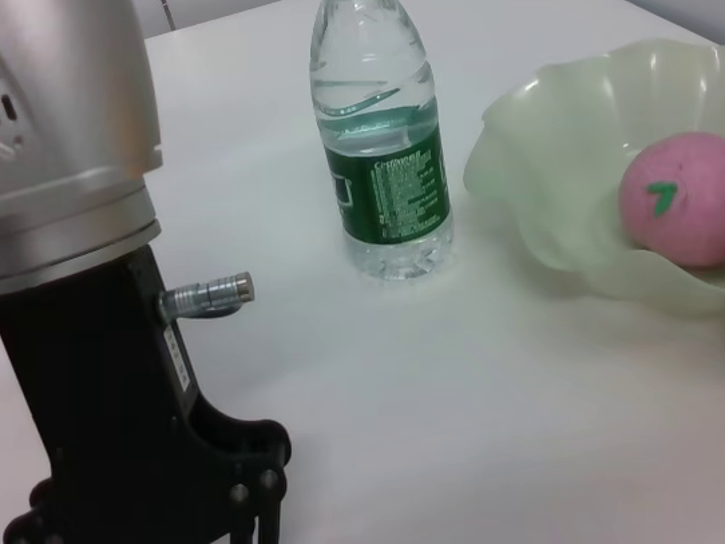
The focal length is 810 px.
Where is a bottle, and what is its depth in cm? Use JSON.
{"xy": [372, 79], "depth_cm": 36.8}
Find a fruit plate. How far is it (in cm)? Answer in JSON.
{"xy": [557, 146], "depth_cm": 46.7}
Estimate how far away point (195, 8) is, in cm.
83.6
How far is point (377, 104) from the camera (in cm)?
37.2
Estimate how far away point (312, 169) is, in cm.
54.2
